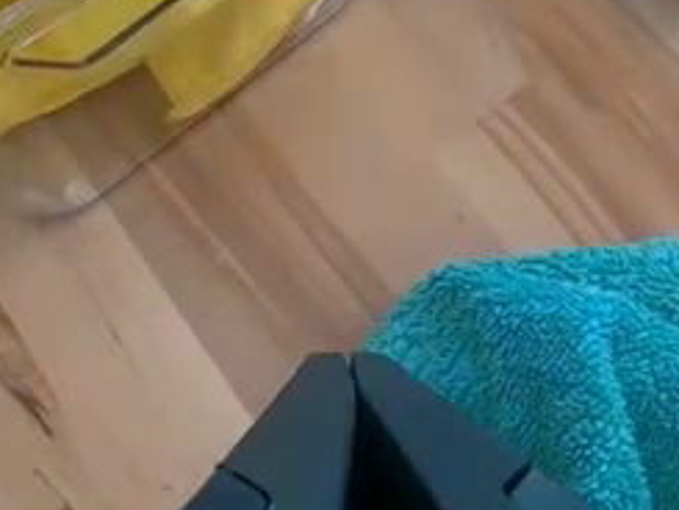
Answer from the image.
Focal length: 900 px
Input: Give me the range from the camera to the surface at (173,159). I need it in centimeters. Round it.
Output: 28 centimeters or so.
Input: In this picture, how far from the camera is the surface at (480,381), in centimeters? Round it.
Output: It's about 22 centimeters away.
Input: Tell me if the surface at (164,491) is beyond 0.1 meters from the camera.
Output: Yes
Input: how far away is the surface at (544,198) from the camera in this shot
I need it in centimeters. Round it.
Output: 27 centimeters from the camera.
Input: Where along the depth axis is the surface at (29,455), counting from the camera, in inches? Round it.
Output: Roughly 10 inches.
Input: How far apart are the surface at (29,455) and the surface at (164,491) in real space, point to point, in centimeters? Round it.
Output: I get 4 centimeters.
